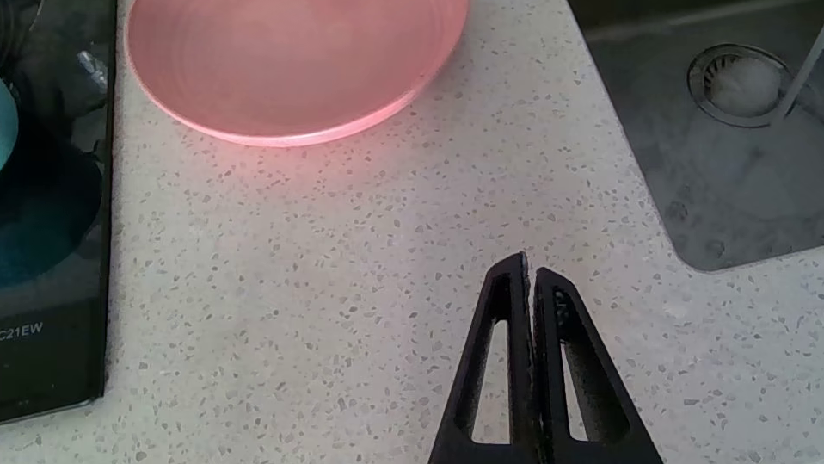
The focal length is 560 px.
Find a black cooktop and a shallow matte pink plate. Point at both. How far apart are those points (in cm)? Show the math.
Black cooktop: at (16, 249), depth: about 29.8 cm
Shallow matte pink plate: at (280, 64), depth: about 34.2 cm
Gap across the image: about 17.4 cm
Depth gap = 34.2 - 29.8 = 4.4 cm
Total distance = sqrt(gap across the image^2 + depth gap^2) = sqrt(17.4^2 + 4.4^2) = 17.9 cm
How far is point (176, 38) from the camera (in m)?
0.34
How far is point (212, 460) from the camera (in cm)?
25.2
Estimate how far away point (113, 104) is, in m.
0.34
